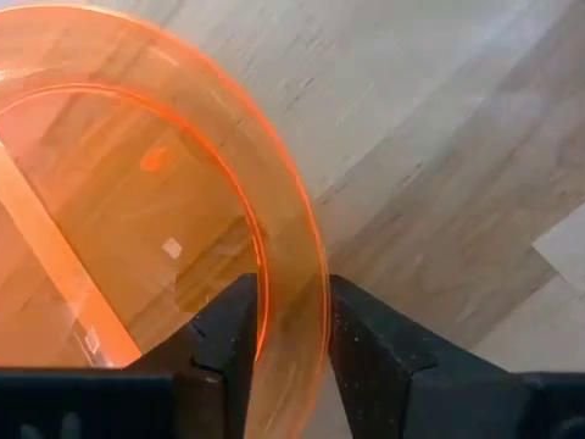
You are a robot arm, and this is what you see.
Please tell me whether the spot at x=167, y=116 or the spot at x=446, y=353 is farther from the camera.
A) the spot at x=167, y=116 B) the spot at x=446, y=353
A)
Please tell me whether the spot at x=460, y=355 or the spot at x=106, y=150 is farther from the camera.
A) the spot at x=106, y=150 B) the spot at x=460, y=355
A)
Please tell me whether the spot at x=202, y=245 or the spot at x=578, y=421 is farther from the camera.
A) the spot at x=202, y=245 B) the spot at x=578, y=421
A)
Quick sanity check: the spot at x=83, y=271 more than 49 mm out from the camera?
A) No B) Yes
B)
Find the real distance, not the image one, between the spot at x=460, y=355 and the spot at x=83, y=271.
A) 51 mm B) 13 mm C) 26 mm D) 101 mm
D)
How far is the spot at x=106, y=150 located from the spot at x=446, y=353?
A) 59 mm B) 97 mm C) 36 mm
B)
